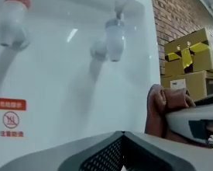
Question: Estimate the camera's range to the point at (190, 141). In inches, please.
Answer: 4 in

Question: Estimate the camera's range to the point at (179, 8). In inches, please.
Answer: 42 in

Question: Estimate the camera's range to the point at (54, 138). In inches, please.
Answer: 5 in

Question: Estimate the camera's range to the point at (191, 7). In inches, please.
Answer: 50 in

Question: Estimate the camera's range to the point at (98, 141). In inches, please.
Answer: 4 in

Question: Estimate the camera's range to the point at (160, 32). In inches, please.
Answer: 33 in

